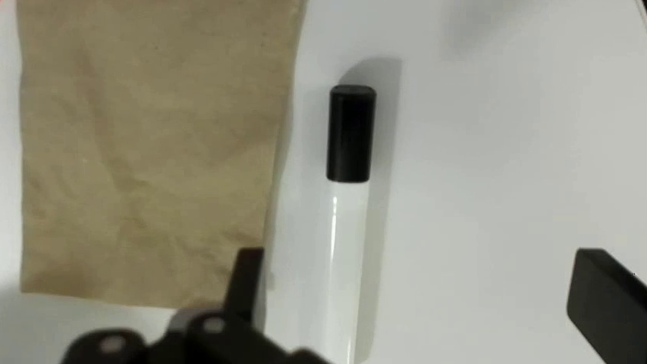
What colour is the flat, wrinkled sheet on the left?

Brown

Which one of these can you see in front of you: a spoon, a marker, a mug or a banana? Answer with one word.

Marker

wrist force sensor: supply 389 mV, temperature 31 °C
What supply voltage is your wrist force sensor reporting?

389 mV

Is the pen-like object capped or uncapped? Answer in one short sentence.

It is capped.

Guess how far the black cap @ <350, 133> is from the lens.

Roughly 214 millimetres.

